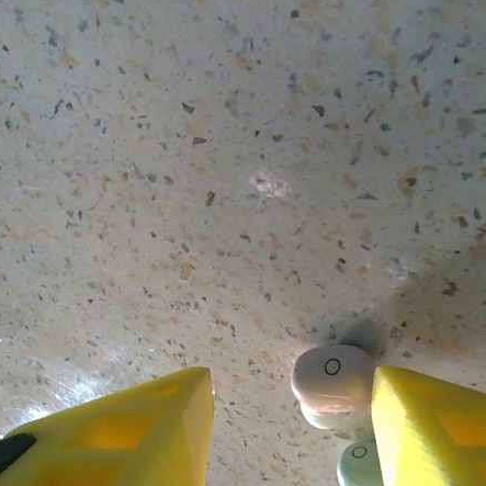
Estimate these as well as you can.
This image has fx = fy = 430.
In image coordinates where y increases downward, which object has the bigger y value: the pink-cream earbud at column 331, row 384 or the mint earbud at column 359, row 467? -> the mint earbud
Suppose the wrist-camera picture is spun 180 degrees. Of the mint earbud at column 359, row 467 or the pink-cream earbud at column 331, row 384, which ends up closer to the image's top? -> the mint earbud
